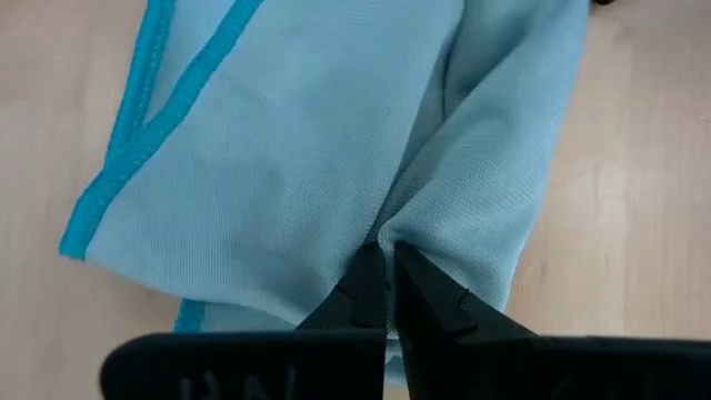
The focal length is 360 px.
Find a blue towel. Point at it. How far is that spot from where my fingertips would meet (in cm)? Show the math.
Where the fingertips would meet: at (392, 266), depth ≈ 11.0 cm
Blue towel: at (339, 123), depth ≈ 10.3 cm
Ahead = object depth - fingertip depth = 10.3 - 11.0 = -0.7 cm
Right of the fingertips ≈ -1.6 cm
Down from the fingertips ≈ -4.2 cm
Distance = √(ahead² + right² + down²) = √((-0.7)² + (-1.6)² + (-4.2)²) = 4.5 cm
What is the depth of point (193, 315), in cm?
9.9
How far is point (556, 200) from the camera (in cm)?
11.5
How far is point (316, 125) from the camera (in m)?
0.10
